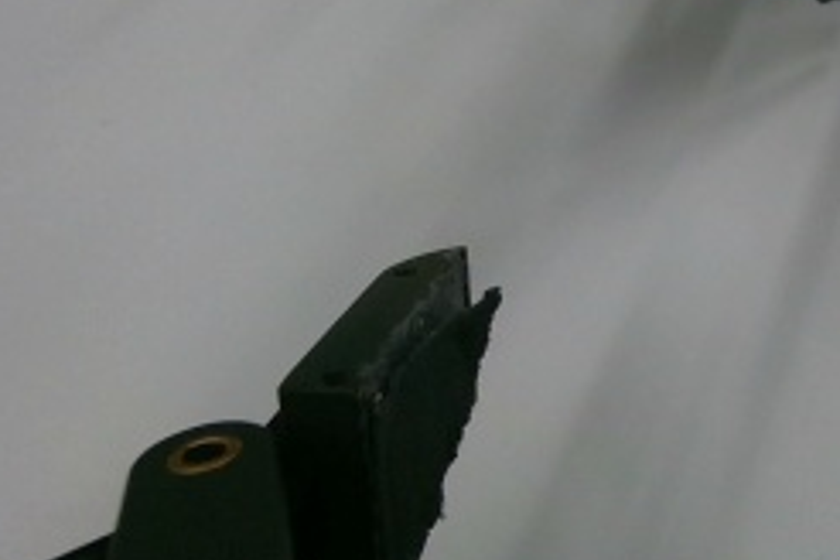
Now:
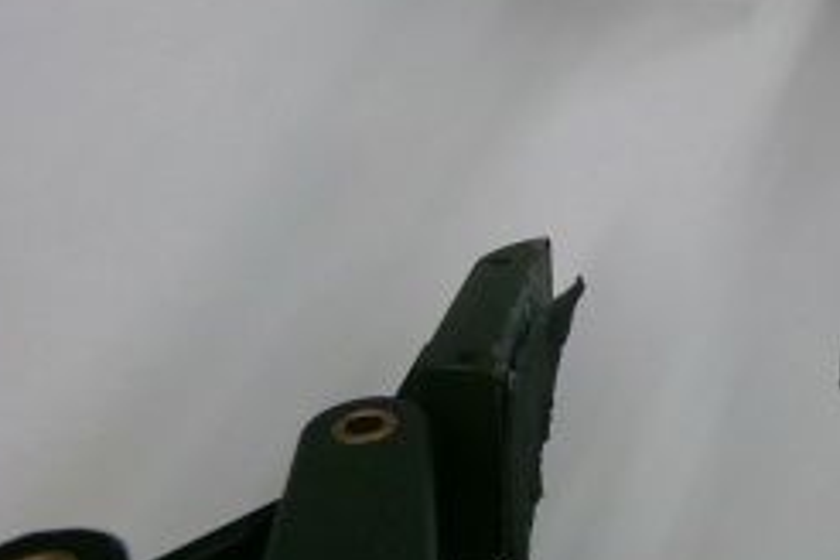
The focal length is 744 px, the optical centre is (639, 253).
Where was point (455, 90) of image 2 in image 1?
[366, 222]
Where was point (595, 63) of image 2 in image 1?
[521, 179]
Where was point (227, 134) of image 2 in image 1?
[112, 291]
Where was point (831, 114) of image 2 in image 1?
[782, 221]
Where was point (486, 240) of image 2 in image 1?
hidden
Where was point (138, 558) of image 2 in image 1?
out of view
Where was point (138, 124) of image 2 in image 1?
[15, 285]
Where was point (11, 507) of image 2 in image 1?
out of view
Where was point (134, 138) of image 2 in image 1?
[10, 301]
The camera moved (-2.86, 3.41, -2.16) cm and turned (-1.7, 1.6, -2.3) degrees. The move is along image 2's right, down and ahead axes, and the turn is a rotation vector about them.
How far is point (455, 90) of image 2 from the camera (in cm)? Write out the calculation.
In image 1: (366, 222)
Lens distortion: small
With the camera's turn undone = (366, 222) rotated by (1.7, -1.6, 2.3) degrees = (344, 188)
Disparity in x = 344 - 455 = -111 px
Pixels from centre = 344 - 639 = -295 px
Depth = (focal length × move right - pixels from centre × move ahead) / disparity = (744 × (-2.86) - (-295) × (-2.16)) / (-111) = (-2127.84 - 637.2) / (-111) = -2765.04 / (-111) = 24.9 cm
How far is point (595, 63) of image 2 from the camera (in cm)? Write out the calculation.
In image 1: (521, 179)
Lens distortion: small
With the camera's turn undone = (521, 179) rotated by (1.7, -1.6, 2.3) degrees = (503, 151)
Disparity in x = 503 - 595 = -92 px
Pixels from centre = 503 - 639 = -136 px
Depth = (focal length × move right - pixels from centre × move ahead) / disparity = (744 × (-2.86) - (-136) × (-2.16)) / (-92) = (-2127.84 - 293.76) / (-92) = -2421.6 / (-92) = 26.3 cm
